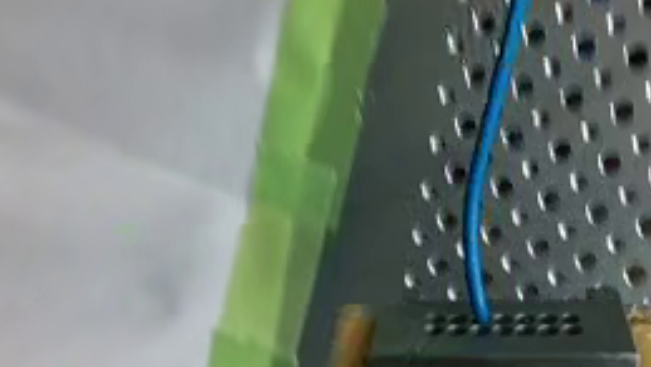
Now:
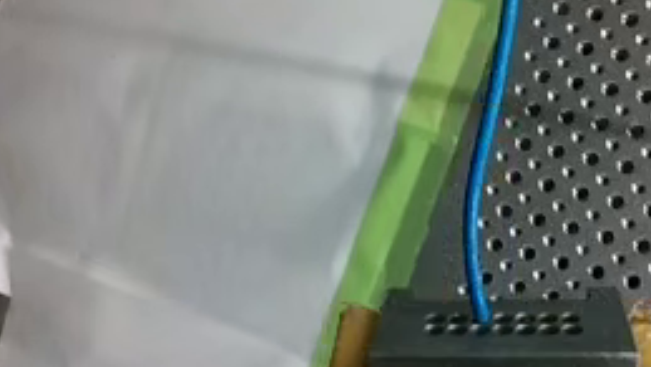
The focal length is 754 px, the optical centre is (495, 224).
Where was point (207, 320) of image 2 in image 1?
[100, 155]
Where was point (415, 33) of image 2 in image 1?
out of view
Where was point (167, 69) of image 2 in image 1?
out of view
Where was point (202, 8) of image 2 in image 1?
out of view
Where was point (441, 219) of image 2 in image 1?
out of view
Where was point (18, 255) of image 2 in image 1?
out of view
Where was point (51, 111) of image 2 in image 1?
out of view
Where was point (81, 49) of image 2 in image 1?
out of view
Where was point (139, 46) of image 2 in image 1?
out of view
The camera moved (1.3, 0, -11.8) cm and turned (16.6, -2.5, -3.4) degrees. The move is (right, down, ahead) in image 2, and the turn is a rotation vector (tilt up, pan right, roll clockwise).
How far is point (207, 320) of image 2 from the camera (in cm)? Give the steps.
In image 1: (100, 155)
Lens distortion: small
With the camera's turn undone = (100, 155) rotated by (-16.6, 2.5, 3.4) degrees = (135, 352)
Disparity in x = 135 - 207 = -72 px
Pixels from centre = 135 - 495 = -360 px
Depth = (focal length * move right - pixels from centre * move ahead) / disparity = (754 * 1.3 - (-360) * (-11.8)) / (-72) = (980.2 - 4248) / (-72) = -3267.8 / (-72) = 45.4 cm
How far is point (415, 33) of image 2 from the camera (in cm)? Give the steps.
In image 1: out of view, so can't triangulate
Estimated depth ~ 43.9 cm
